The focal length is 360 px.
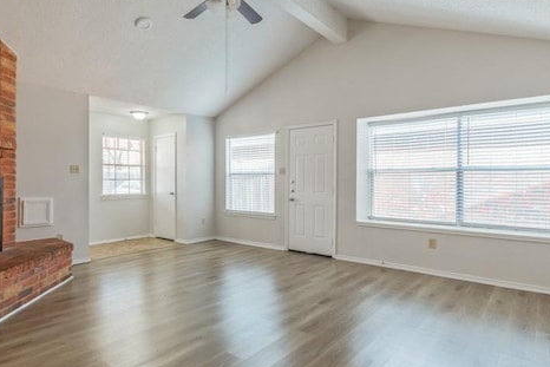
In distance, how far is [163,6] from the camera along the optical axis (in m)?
4.00

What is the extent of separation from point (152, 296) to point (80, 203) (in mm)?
2219

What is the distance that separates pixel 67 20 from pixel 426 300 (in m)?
4.77

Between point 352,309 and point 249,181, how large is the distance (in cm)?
371

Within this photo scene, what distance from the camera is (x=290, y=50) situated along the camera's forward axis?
5.78 m

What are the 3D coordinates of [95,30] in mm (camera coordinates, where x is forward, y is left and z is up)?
(3959, 2076, 1767)

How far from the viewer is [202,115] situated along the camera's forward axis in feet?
22.4

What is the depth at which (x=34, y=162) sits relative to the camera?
4469mm

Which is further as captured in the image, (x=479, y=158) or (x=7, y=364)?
(x=479, y=158)

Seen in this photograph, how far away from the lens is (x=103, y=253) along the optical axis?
222 inches

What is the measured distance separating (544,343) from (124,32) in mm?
5038

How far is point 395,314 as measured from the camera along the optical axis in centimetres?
330

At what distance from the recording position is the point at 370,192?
5.45 metres

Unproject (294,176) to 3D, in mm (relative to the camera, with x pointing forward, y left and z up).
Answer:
(6012, -311, 121)

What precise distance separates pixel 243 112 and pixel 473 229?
4145 mm

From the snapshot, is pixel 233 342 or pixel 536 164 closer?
pixel 233 342

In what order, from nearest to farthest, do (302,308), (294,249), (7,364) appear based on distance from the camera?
(7,364) → (302,308) → (294,249)

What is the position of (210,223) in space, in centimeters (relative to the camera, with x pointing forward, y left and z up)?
(709, 130, -80)

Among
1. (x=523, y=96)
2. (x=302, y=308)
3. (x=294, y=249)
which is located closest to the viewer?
(x=302, y=308)

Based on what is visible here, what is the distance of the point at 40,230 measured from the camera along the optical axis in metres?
4.52

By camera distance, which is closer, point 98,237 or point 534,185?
point 534,185

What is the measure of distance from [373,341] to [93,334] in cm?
215

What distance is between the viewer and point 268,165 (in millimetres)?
6415
